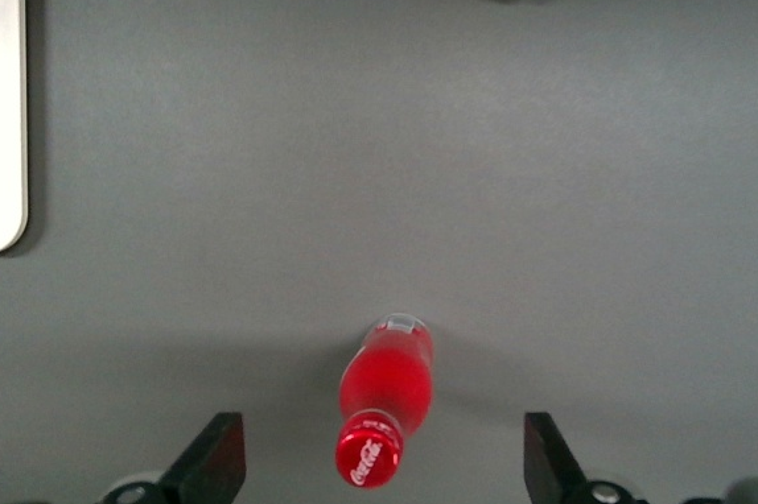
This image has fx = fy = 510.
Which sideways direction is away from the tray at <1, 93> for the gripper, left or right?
right

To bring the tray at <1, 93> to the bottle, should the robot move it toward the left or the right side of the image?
right

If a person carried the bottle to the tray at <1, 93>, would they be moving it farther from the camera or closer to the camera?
farther

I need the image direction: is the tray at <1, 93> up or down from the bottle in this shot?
up

